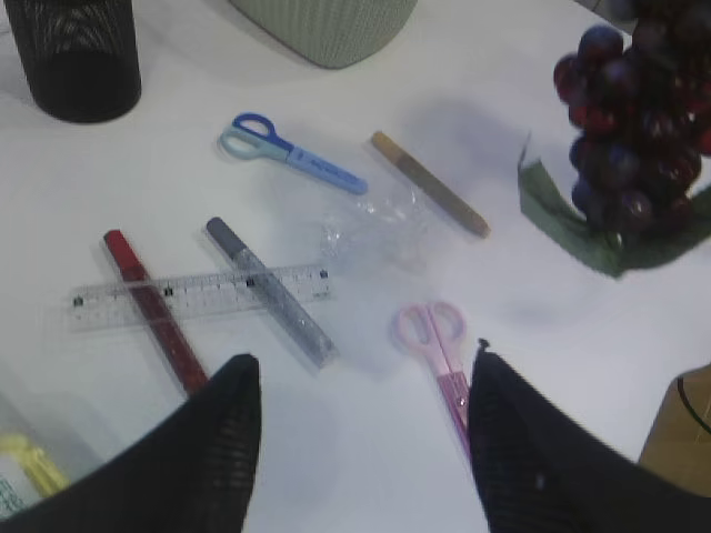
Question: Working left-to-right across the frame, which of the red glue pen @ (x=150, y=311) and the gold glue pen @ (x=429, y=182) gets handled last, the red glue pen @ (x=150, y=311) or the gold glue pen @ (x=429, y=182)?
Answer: The gold glue pen.

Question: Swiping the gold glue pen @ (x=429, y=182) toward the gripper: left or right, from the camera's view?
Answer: Left.

